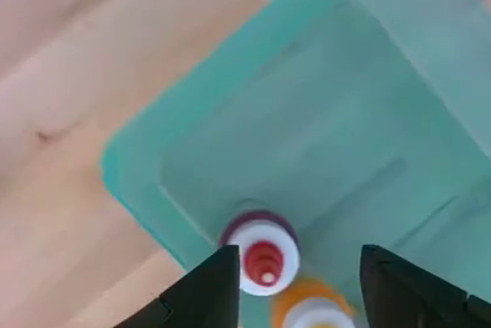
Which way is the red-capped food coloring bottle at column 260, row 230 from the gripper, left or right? Easy: left.
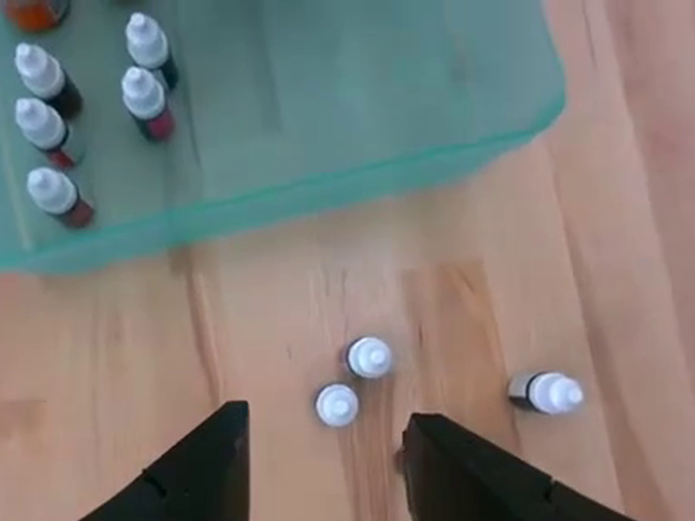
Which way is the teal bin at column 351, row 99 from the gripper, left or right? Easy: right.
